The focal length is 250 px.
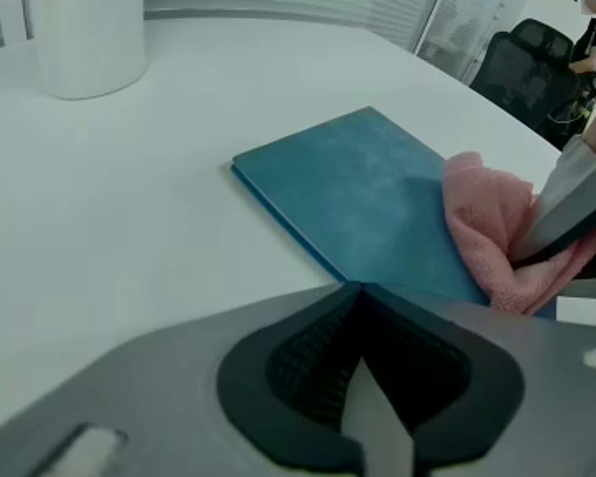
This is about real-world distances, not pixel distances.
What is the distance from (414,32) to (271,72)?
2.533 feet

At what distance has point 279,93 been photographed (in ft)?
0.691

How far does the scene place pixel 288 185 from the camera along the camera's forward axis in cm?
14.5

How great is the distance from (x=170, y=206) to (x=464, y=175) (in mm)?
183

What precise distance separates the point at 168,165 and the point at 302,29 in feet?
1.340

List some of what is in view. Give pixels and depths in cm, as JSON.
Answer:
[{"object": "cloth", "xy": [493, 223], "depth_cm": 12.7}, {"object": "notebook", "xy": [344, 183], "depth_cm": 15.4}]

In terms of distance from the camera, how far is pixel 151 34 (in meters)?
0.231

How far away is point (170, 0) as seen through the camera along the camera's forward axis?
0.255 meters

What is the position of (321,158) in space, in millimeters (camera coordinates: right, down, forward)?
(15, -53, 163)

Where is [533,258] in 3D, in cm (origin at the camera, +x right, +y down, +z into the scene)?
(13.5, 2.1, 11.2)

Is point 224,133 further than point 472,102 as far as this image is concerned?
No

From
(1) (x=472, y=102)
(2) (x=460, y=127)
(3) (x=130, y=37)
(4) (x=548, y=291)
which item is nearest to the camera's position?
(4) (x=548, y=291)

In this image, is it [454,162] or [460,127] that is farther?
[460,127]

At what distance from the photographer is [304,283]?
125 mm

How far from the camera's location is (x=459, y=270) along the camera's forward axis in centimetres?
13.3

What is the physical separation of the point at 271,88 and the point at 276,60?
0.078 m

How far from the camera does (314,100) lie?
0.219 metres

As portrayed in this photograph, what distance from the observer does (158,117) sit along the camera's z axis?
0.530 feet
